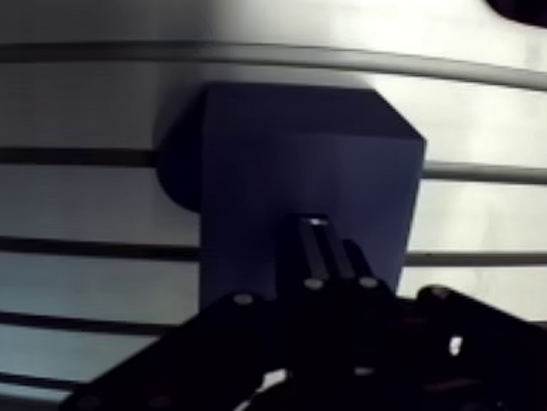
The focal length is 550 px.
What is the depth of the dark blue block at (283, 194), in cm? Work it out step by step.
Actual size ≈ 7.3 cm
Opposite edges: (201, 194), (415, 194)
Size in the image = 415 - 201 = 214 px
Distance = focal length × actual size / size in the image = 550 × 7.3 / 214 = 18.8 cm
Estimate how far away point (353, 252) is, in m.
0.163
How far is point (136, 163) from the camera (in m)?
0.255
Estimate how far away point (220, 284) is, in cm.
19.3
